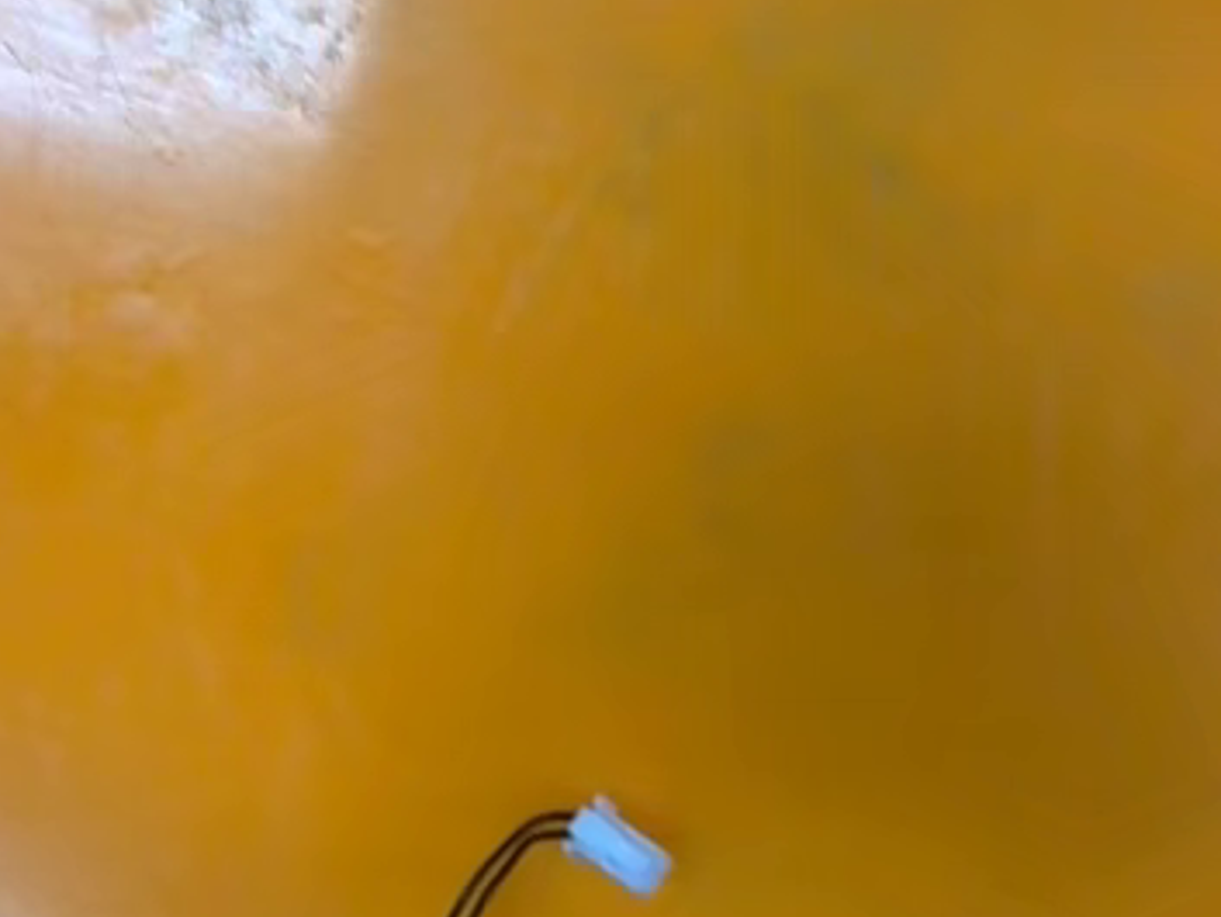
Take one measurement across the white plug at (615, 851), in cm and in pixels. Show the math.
Physical span ≈ 1.0 cm
Edge pixels: (576, 818), (658, 887)
Span in pixels = sqrt((658 - 576)^2 + (887 - 818)^2) = 107 px
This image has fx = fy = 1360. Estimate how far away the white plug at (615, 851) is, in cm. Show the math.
Depth = focal length * physical span / span in pixels = 1360 * 1.0 / 107 = 12.7 cm
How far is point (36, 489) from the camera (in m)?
0.117
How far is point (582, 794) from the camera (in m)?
0.124
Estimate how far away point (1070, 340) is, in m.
0.116
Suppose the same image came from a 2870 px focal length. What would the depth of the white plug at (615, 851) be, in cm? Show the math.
Depth = focal length * physical span / span in pixels = 2870 * 1.0 / 107 = 26.8 cm
